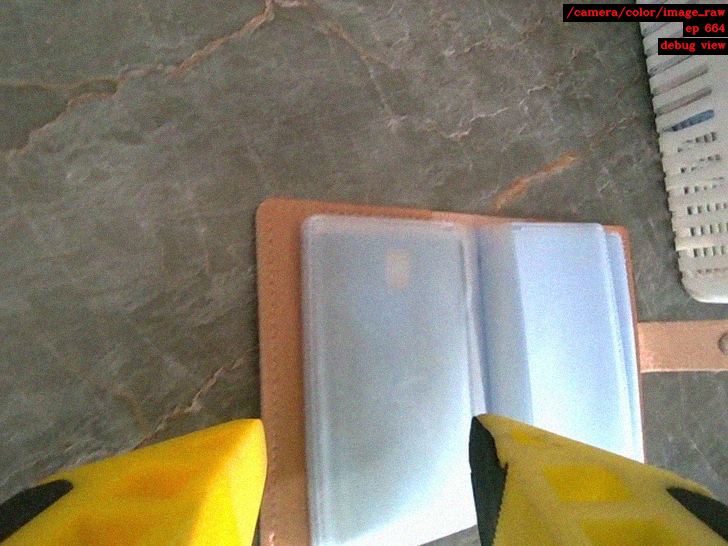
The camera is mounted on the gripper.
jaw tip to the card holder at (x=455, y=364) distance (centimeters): 5.6
